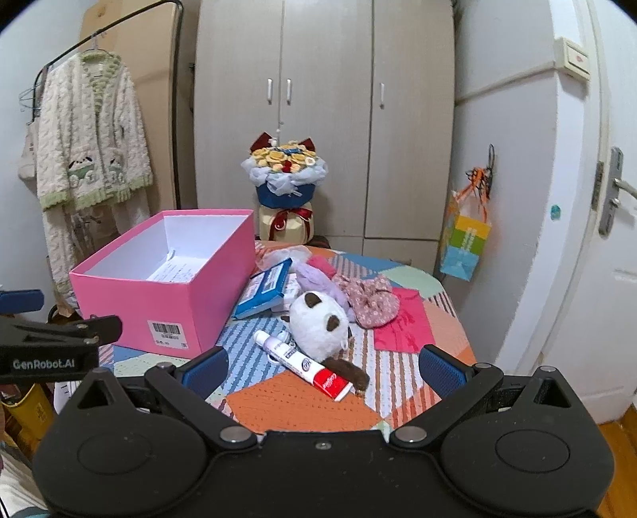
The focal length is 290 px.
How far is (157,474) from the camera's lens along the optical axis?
0.041 m

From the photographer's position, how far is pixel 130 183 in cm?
103.9

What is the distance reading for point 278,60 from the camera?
2.966ft

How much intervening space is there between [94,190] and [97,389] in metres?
1.180

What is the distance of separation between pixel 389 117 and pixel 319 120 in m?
0.274

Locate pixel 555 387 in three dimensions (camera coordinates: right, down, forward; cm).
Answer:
(7.1, 3.2, 6.5)

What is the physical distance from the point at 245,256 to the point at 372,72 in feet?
3.058

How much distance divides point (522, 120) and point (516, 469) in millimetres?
875

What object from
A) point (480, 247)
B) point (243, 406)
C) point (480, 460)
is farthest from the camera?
point (480, 247)

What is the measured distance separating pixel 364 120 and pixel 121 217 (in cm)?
115.7

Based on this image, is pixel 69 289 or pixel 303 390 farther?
pixel 69 289

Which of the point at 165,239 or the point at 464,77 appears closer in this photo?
the point at 165,239

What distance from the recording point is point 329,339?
336mm

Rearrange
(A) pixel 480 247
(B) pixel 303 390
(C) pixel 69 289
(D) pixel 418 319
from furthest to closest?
(C) pixel 69 289
(A) pixel 480 247
(D) pixel 418 319
(B) pixel 303 390

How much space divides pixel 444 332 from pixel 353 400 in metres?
0.199

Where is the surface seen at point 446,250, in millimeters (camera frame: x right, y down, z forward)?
(389, -97, 873)

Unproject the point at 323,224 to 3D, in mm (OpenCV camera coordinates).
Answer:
(6, -237, 1223)

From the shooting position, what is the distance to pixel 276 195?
90.9 centimetres

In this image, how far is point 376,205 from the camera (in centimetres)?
118.7

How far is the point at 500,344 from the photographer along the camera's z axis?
0.713 m

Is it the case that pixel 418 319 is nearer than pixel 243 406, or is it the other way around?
pixel 243 406

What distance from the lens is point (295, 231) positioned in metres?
1.006

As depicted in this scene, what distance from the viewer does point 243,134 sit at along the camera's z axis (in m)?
1.039
